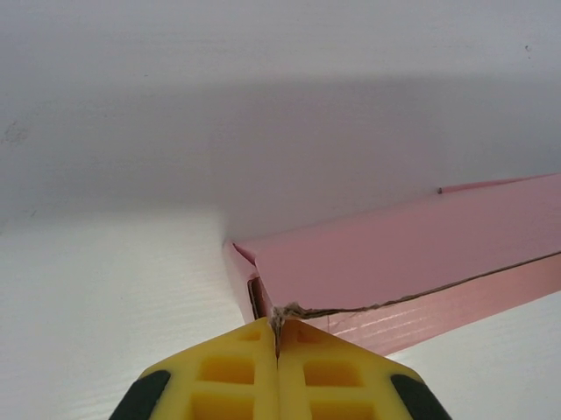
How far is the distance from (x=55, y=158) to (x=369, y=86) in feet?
0.62

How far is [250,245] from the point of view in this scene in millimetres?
199

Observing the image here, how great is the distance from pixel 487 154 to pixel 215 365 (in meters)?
0.24

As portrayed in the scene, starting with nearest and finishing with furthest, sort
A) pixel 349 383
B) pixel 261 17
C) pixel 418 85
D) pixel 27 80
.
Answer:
pixel 349 383 → pixel 27 80 → pixel 261 17 → pixel 418 85

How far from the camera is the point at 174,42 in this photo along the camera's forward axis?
0.20 metres

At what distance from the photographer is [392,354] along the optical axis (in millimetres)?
219

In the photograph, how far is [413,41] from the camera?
0.23 metres

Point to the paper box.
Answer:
[394,254]

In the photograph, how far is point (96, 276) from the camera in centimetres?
18.4

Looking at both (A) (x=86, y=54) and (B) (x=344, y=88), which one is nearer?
(A) (x=86, y=54)

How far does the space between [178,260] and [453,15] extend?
0.803 ft

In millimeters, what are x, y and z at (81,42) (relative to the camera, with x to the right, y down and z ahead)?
(-107, -91, 185)

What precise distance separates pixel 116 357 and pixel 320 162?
160mm

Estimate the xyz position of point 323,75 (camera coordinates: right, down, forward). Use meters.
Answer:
(0.029, -0.084, 0.214)

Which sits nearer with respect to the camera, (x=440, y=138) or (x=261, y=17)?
(x=261, y=17)

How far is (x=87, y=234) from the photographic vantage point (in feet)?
0.60

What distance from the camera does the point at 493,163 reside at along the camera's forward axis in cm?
23.9

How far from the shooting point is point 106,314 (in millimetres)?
184
